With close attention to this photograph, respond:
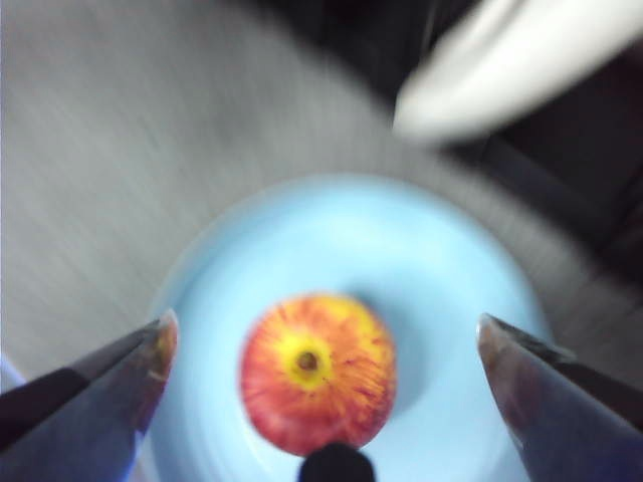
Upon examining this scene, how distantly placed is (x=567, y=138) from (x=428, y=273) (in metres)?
0.11

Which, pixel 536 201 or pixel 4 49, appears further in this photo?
pixel 4 49

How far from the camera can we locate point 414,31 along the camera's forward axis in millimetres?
285

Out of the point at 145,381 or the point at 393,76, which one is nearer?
the point at 145,381

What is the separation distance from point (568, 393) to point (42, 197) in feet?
1.00

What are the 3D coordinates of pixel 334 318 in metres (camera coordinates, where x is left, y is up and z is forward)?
(-0.002, -0.032, 0.181)

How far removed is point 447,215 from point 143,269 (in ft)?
0.58

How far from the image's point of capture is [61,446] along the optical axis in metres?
0.08

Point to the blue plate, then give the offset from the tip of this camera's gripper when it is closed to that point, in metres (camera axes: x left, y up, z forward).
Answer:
(422, 282), offset (-0.051, 0.002, 0.116)

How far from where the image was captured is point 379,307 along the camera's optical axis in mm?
250

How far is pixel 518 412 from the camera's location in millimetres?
112

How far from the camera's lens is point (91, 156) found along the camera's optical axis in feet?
0.96

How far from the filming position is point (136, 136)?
0.29 m

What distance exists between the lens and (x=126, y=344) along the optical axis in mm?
108

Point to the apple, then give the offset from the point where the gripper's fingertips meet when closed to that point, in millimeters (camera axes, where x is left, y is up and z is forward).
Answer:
[316,373], offset (5, -26, 41)

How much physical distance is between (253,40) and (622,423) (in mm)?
296

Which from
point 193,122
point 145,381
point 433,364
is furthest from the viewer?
point 193,122

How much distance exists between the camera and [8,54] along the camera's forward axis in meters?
0.32

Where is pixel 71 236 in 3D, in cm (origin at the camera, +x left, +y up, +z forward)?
(15.7, 0.2, 27.8)
